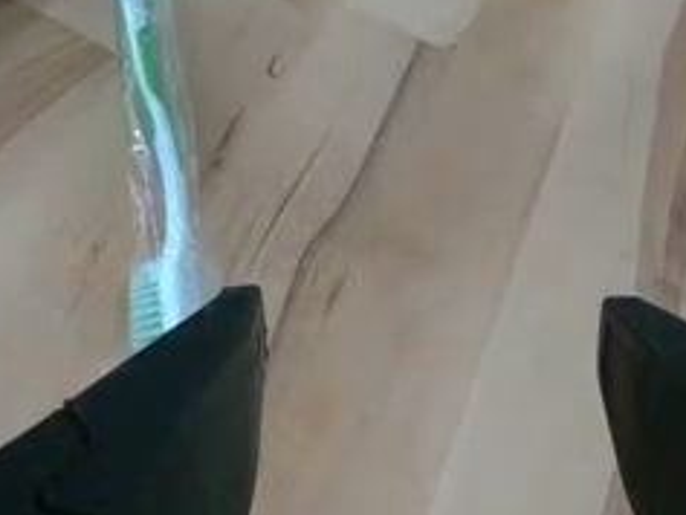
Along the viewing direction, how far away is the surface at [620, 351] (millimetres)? Around 101 mm.
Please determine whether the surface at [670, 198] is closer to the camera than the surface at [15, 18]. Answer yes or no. No.
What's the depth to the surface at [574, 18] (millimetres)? Around 348 mm.
